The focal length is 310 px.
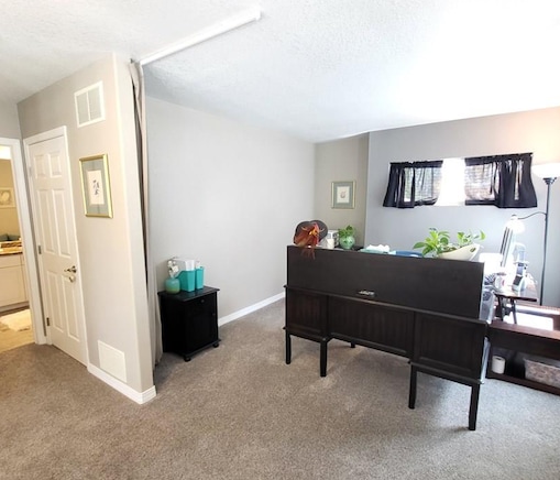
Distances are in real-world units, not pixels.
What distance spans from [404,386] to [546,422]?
91 cm

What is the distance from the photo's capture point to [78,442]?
1889 millimetres

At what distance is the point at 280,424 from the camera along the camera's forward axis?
2.04 meters

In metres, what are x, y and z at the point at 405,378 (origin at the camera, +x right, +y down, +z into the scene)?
(1.09, 1.21, 2.60)

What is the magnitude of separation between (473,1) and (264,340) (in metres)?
3.10

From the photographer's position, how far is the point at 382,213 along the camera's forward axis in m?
4.51

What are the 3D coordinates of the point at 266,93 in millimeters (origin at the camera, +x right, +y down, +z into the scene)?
(-117, -1318, 2850)

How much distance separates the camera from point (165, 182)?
313cm

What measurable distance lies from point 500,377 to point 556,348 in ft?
1.62

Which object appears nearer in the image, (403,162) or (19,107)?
(19,107)

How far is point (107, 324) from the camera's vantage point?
245 cm

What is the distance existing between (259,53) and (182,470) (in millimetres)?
2593

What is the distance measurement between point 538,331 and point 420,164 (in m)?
2.49

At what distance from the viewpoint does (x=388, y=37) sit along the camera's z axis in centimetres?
190

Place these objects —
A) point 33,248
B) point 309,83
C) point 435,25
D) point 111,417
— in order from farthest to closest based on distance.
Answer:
point 33,248
point 309,83
point 111,417
point 435,25

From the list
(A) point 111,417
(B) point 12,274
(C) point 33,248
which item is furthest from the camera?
(B) point 12,274

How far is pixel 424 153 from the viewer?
13.6 feet

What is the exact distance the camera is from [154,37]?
1900 mm

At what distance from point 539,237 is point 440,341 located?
2480mm

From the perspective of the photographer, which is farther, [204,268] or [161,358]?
[204,268]

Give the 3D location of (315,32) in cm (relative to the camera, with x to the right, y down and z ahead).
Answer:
(21, -120, 184)

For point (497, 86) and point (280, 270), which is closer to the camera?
point (497, 86)

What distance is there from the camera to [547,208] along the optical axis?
3260 mm
